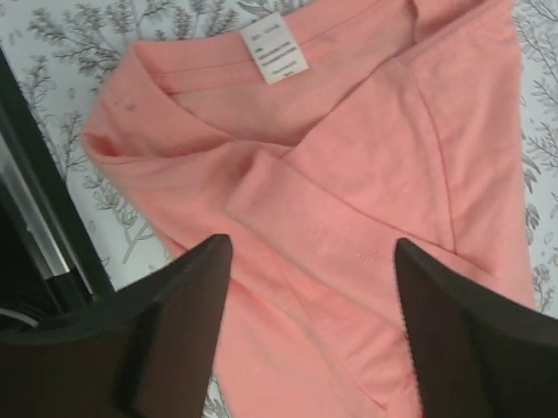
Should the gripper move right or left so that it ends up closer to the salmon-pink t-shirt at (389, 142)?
right
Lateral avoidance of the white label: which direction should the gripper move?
right
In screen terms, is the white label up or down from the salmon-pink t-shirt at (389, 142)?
up
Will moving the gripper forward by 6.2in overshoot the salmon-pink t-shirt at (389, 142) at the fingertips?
yes
